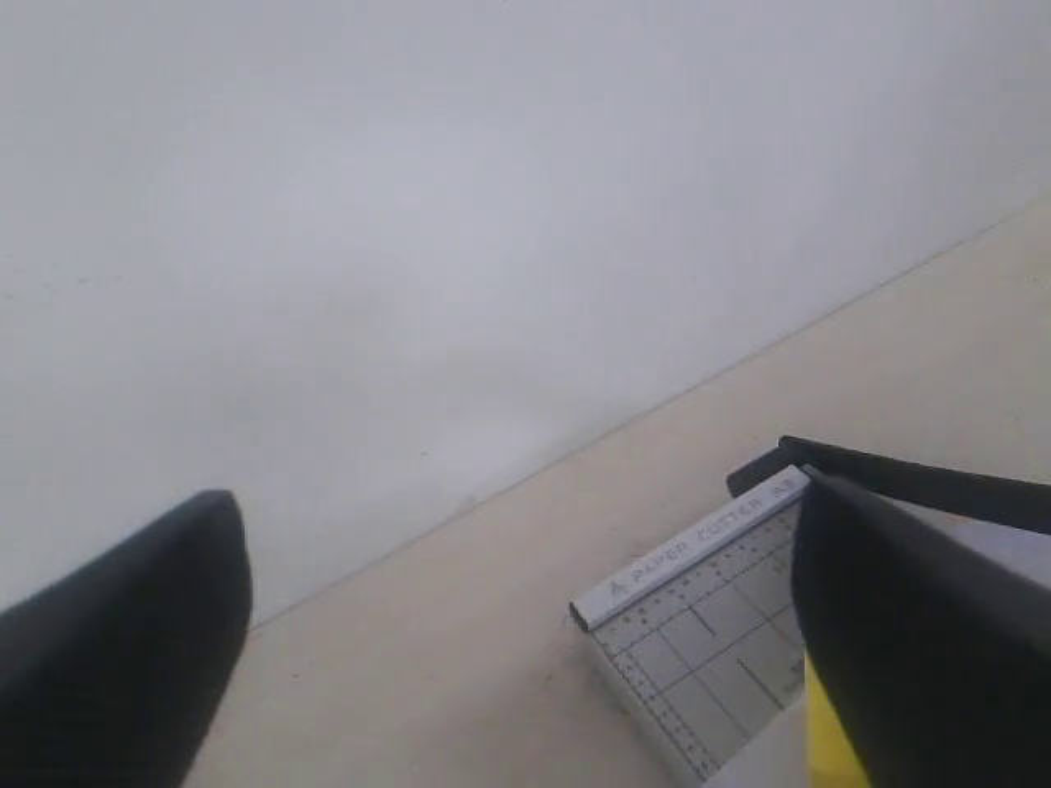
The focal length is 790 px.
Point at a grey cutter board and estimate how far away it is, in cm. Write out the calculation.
Pixel: (692, 627)
Edges: (679, 535), (785, 705)
Size in pixels = √((785 - 679)² + (705 - 535)²) = 200 px
Physical size ≈ 10.6 cm
Distance = focal length · physical size / size in pixels = 790 · 10.6 / 200 = 41.9 cm
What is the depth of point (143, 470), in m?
0.450
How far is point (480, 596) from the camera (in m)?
0.520
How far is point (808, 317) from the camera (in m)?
0.653
